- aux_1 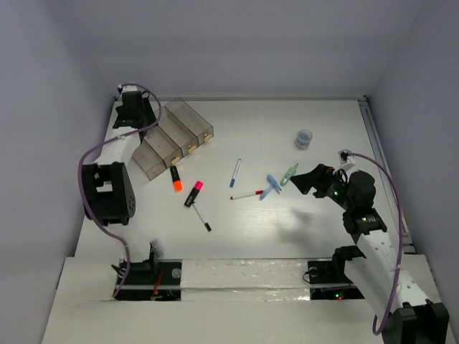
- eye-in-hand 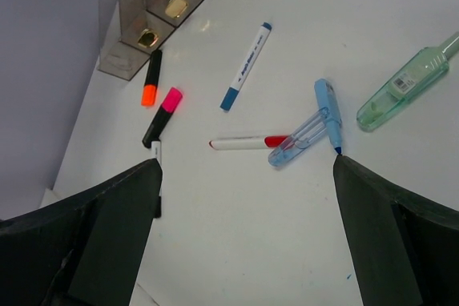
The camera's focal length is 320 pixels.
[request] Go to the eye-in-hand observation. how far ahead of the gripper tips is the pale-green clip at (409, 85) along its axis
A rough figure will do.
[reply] Around 106 millimeters.
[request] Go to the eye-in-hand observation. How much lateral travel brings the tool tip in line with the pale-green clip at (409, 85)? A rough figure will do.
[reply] 129 millimeters to the right.
